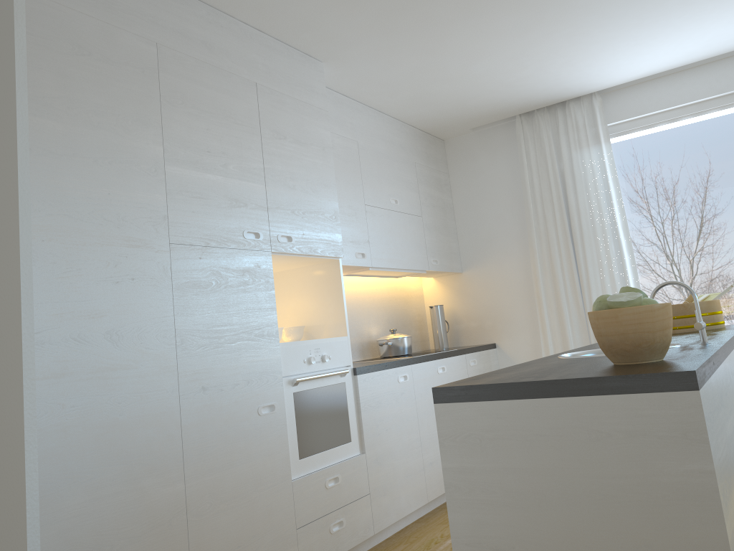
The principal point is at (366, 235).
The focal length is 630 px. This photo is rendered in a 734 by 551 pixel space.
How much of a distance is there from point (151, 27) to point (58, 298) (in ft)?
3.98

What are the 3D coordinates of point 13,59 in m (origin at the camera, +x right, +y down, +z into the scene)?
(-0.60, -0.30, 1.08)

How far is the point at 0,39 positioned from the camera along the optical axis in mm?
1112

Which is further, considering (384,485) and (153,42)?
(384,485)

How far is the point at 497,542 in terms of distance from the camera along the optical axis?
57.9 inches

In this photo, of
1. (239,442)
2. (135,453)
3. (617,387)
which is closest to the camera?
(617,387)

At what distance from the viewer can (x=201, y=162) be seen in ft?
8.97

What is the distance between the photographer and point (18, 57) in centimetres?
108

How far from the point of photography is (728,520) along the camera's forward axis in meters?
1.28

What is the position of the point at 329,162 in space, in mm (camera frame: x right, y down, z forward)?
(-211, -409, 3562)

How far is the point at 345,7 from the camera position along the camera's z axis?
312cm

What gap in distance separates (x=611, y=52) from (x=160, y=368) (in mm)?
3311

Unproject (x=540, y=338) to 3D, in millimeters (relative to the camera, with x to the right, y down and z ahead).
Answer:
(1335, 792, 4893)

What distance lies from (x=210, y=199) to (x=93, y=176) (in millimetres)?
557

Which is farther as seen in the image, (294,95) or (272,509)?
(294,95)

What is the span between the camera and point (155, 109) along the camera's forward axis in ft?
8.44

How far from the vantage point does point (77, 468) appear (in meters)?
2.03

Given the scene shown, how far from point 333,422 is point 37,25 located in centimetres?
218

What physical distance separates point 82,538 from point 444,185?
391cm

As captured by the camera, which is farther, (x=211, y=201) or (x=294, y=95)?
(x=294, y=95)

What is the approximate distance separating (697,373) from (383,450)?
2447 millimetres

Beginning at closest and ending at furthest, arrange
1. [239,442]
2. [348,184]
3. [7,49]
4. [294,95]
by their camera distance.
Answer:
1. [7,49]
2. [239,442]
3. [294,95]
4. [348,184]

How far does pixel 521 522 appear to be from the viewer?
56.9 inches
